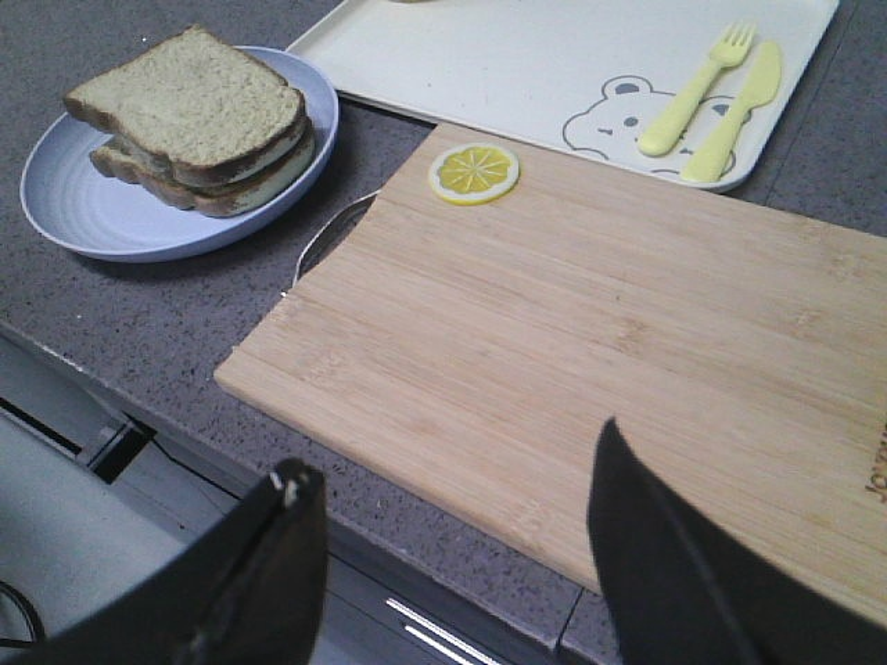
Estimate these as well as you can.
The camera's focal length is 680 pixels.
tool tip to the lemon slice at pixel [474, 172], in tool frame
0.7 inches to the right, then 0.2 inches up, then 13.4 inches forward

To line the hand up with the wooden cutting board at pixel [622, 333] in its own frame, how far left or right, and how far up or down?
3.5 inches to the right, then 2.3 inches down

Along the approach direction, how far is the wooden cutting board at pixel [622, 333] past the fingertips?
8.9 inches

